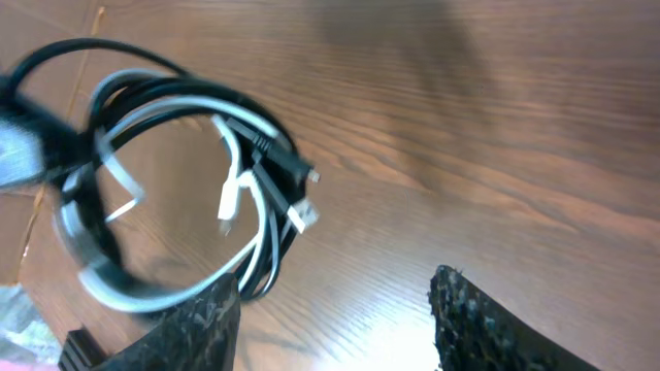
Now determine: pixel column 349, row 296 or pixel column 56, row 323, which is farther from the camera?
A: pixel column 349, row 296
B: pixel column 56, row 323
B
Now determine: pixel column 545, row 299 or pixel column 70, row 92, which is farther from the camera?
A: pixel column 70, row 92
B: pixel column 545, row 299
A
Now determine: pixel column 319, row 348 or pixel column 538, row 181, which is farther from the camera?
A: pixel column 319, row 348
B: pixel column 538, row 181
A
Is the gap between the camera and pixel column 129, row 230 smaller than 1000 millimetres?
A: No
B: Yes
B
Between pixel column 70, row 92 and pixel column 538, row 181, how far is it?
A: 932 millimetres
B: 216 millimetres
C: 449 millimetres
A
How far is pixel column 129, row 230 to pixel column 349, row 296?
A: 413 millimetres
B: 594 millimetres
A
